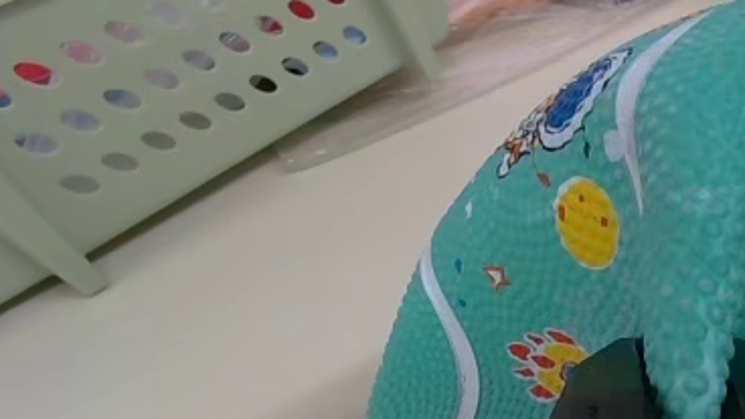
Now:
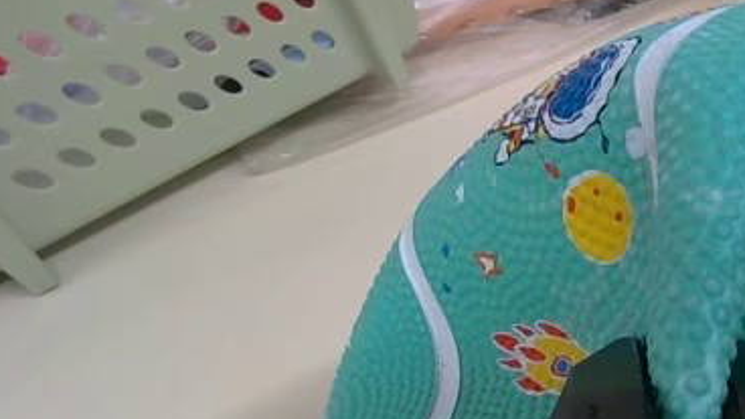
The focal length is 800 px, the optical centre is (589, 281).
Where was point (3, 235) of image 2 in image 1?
[53, 239]
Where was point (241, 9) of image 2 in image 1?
[273, 8]
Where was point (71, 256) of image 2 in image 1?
[119, 257]
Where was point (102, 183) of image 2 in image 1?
[145, 185]
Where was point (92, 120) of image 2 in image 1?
[133, 124]
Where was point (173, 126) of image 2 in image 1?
[211, 127]
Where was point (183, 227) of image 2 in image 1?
[224, 226]
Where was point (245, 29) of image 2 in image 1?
[278, 28]
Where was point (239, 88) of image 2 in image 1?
[274, 86]
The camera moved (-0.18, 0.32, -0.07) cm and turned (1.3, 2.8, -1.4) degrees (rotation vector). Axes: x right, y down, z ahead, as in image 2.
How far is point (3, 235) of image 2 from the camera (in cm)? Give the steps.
In image 1: (53, 239)
Lens distortion: too large to triangulate
Depth by eye ≈ 30.3 cm
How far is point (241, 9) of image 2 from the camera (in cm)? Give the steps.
In image 1: (273, 8)
Lens distortion: small
Corrected for the turn = (273, 8) rotated by (-1.3, -2.8, 1.4) degrees = (236, 15)
Parallax in y = 15 − 9 = 6 px, too small to triangulate
Depth by eye ≈ 35.2 cm
